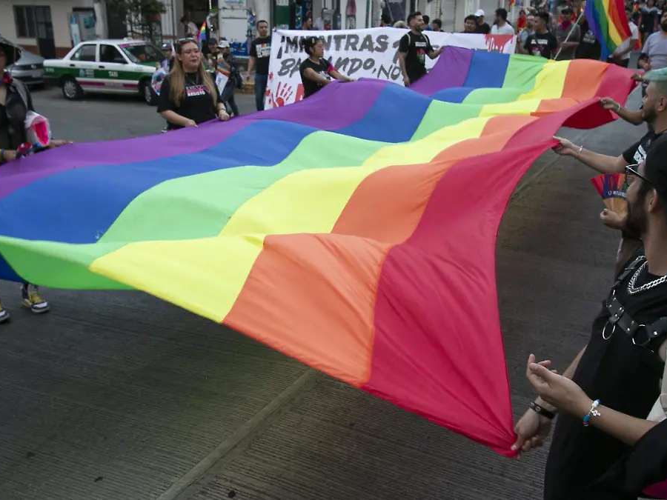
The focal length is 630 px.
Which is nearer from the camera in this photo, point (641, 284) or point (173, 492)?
point (641, 284)

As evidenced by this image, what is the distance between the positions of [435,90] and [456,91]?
23.7 inches

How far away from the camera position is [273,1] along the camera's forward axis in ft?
72.9

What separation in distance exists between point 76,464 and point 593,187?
7.25 metres

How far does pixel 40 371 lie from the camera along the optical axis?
378cm

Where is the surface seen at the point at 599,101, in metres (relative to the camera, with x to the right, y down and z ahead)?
(2.09, -1.17, 4.99)

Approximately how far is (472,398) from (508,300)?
3029 mm

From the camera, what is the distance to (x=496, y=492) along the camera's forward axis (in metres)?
2.90

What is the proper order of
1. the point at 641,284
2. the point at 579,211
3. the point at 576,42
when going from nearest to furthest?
the point at 641,284 < the point at 579,211 < the point at 576,42

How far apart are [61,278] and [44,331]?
6.20ft

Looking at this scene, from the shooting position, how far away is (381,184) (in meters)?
3.36

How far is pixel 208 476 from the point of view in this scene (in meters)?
2.92

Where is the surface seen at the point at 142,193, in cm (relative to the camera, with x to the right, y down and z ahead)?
(-100, -29, 330)

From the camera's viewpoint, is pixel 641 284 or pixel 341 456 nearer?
pixel 641 284

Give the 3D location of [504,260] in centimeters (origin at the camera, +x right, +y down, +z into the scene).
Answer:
(156, 9, 578)

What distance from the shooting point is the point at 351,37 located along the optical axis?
10386 mm

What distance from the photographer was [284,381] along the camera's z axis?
3.77 metres

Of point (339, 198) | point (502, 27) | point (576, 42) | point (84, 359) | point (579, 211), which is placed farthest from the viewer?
point (502, 27)

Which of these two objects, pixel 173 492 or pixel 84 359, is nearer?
pixel 173 492

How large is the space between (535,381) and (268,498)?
1547mm

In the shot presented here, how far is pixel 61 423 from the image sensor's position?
3293 millimetres

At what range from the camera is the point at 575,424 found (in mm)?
1860

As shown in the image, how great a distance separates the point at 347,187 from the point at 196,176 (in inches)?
36.5
